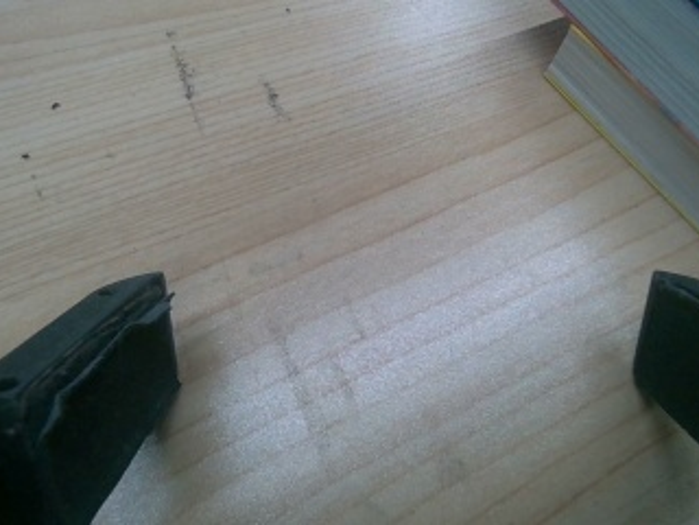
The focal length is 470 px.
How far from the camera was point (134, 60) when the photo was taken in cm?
13.6

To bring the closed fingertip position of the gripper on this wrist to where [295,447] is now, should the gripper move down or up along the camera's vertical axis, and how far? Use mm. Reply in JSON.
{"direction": "down", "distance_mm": 29}

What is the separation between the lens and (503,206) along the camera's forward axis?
113 millimetres

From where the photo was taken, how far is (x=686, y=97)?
3.85 inches

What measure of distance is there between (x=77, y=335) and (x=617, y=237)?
11.0cm

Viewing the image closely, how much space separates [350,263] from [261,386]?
0.107ft

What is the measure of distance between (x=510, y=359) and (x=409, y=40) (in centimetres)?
9.6

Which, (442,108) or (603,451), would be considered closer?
(603,451)

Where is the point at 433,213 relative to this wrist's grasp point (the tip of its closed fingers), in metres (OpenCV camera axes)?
(0.009, -0.018, 0.000)

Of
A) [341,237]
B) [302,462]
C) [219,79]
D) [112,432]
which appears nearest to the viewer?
[112,432]

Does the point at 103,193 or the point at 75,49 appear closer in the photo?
the point at 103,193

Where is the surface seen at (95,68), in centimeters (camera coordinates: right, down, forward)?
(-7.3, -5.5, 13.5)

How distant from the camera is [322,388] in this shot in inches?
3.75

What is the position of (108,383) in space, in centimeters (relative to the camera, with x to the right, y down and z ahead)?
(-3.3, 1.7, 6.4)

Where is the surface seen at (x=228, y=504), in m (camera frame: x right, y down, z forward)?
(-0.022, 0.044, 0.086)

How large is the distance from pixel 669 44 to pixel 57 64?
156 mm

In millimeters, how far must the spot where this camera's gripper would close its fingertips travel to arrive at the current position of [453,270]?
14

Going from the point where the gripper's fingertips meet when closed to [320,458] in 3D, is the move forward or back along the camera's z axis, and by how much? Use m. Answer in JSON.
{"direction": "back", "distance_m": 0.023}

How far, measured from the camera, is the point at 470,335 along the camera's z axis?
10.0cm

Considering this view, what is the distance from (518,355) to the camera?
0.098 meters

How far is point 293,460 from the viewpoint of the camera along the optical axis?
9.0cm

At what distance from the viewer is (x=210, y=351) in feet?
0.324

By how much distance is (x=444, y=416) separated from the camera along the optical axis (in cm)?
9.3

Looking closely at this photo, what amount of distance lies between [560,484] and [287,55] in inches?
4.96

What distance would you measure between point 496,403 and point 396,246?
4.0 cm

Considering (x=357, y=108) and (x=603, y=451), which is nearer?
(x=603, y=451)

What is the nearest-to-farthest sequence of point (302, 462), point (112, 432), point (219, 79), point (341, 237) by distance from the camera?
1. point (112, 432)
2. point (302, 462)
3. point (341, 237)
4. point (219, 79)
